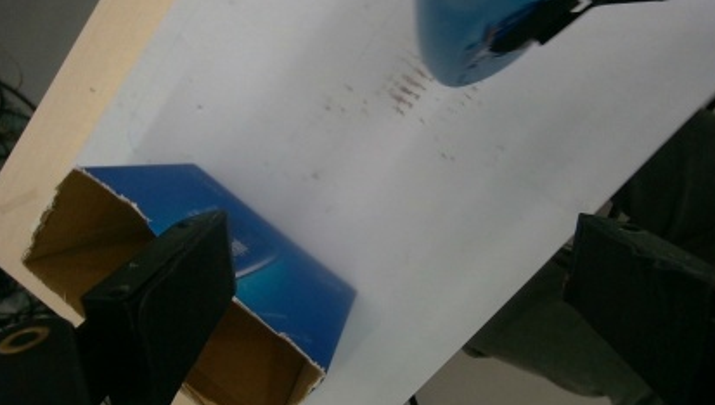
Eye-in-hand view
Determine whether the open blue cardboard box located at (x=253, y=279) or pixel (x=466, y=51) is closer to the camera.
Answer:
pixel (x=466, y=51)
Depth check: is pixel (x=310, y=372) in front of pixel (x=184, y=56) from the camera's point of view? (yes/no)
Answer:
yes
Camera-to-pixel (x=139, y=243) range? A rough figure will do. Don't use digits.
Answer:
forty-two centimetres
What's the depth to pixel (x=314, y=19)? A rough figure will do. Don't use digits.
Answer:
forty centimetres
I need to know: is pixel (x=246, y=52) nearer the camera than pixel (x=258, y=255) is? (yes/no)
Answer:
no
